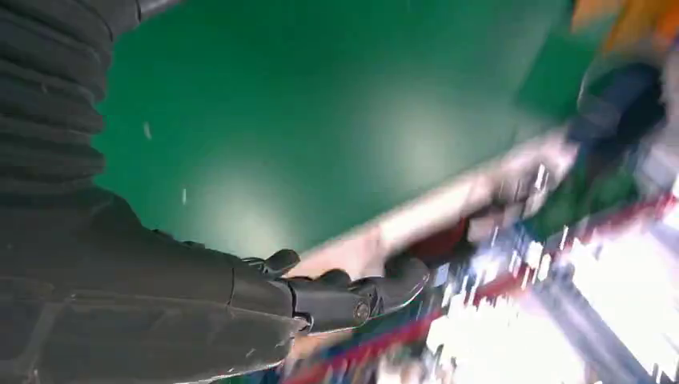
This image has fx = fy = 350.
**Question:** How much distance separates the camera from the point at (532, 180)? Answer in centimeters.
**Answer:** 95.9

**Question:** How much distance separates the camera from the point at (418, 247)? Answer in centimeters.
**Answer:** 96.6

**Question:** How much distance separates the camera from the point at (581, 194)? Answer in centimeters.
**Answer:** 258.2

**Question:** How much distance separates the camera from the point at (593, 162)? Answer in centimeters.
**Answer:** 79.2

